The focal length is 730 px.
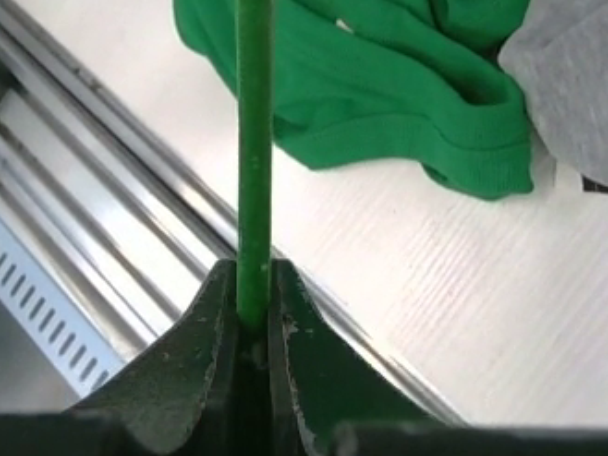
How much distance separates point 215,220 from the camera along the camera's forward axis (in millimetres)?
420

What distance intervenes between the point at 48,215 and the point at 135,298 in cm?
8.6

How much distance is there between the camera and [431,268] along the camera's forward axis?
37.2 centimetres

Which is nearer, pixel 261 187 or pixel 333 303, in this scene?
pixel 261 187

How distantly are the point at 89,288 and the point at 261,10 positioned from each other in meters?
0.39

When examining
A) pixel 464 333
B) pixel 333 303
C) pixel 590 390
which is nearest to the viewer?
pixel 590 390

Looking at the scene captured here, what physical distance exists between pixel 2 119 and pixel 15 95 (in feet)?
0.06

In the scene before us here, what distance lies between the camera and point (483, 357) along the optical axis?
0.36 meters

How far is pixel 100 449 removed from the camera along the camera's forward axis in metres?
0.03

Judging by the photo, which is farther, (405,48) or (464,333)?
(464,333)

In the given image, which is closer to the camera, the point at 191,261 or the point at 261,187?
the point at 261,187

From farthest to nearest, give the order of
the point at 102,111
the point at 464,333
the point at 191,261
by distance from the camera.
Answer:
the point at 102,111 > the point at 191,261 > the point at 464,333

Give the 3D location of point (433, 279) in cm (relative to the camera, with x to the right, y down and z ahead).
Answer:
(6.5, 2.5, 37.2)

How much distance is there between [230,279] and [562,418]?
270mm

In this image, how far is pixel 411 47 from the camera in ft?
1.12

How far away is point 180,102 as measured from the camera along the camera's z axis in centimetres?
43.2

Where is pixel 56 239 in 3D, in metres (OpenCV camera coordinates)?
(-0.160, 0.007, 0.461)

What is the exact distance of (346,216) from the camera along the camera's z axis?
1.280 ft

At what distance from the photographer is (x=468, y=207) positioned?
365 mm

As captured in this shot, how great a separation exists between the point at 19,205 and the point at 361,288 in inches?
9.47

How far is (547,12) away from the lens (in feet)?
1.02

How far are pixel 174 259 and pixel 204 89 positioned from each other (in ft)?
0.34

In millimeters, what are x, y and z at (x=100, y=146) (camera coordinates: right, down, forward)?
(-129, -52, 452)
